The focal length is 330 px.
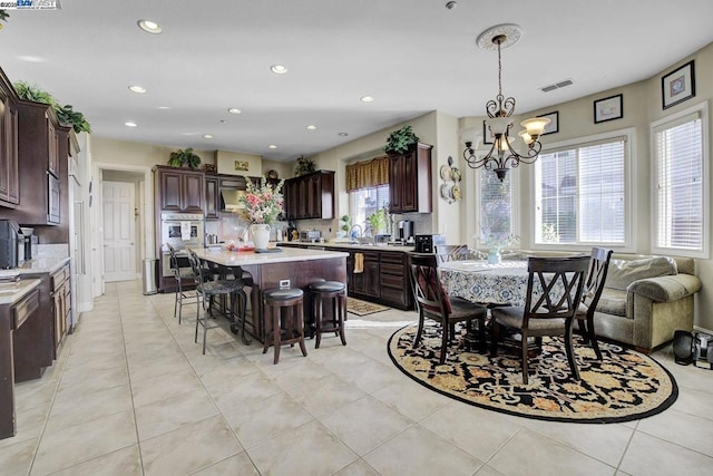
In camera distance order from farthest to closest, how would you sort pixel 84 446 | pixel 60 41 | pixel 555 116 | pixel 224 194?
pixel 224 194, pixel 555 116, pixel 60 41, pixel 84 446

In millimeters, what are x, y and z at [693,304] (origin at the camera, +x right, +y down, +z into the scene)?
(3348, 664, 3318)

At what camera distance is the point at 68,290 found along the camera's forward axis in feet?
11.8

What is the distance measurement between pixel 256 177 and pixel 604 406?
697 cm

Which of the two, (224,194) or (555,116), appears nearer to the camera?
(555,116)

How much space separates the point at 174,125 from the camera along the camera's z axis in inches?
212

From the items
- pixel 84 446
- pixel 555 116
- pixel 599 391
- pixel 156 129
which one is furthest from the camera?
pixel 156 129

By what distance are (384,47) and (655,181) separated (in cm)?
344

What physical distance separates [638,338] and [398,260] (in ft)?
8.62

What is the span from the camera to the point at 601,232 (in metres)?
4.32

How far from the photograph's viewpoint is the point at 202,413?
2.10 meters

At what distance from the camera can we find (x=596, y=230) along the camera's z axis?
4.36 meters

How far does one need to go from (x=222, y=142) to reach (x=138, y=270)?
157 inches

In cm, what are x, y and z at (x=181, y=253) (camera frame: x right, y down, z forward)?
(-308, 27, 587)

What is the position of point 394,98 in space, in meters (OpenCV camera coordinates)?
(0.51, -1.84, 4.42)

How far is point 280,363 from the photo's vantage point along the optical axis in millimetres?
2826

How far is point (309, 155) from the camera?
25.6ft

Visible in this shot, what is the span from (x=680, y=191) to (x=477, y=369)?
10.2ft

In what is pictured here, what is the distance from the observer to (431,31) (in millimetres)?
2891

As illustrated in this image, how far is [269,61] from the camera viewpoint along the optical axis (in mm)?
3400

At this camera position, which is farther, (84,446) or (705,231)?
(705,231)

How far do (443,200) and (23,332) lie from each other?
474 cm

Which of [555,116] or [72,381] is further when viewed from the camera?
[555,116]
